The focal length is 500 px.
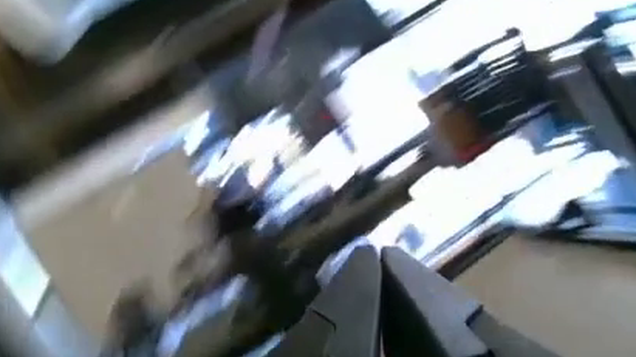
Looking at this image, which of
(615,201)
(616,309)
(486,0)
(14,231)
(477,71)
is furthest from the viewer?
(486,0)

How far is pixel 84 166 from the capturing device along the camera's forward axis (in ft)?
10.91

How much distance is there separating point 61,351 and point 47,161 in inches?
47.68

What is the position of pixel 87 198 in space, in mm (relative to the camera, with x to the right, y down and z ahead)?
(-1457, 128, 3240)

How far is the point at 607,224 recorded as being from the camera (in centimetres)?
62.0

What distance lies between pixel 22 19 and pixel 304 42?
67.81 inches

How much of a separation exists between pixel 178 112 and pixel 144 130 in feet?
0.83

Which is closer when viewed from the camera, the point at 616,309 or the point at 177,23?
the point at 616,309

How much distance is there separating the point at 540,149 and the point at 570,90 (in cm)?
136.8

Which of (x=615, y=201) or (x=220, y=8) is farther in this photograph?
(x=220, y=8)

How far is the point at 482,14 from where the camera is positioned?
11.950ft

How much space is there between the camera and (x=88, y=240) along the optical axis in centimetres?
321.0

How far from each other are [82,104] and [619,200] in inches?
134.08

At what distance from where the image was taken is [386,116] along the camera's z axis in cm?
357.7

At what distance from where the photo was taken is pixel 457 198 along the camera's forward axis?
318.3 centimetres

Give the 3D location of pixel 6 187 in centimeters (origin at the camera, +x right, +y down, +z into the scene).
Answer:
(-199.9, 6.0, 330.2)

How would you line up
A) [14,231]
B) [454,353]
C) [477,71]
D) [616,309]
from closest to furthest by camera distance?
[454,353], [616,309], [477,71], [14,231]

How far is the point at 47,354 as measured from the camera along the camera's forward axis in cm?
310.5

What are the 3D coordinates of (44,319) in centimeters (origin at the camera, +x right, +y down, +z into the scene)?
(-167.9, 86.5, 313.6)

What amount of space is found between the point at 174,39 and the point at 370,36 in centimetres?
137.3

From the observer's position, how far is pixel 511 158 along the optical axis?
3.66 meters

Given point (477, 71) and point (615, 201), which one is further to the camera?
point (615, 201)

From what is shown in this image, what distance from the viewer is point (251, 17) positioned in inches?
139.44
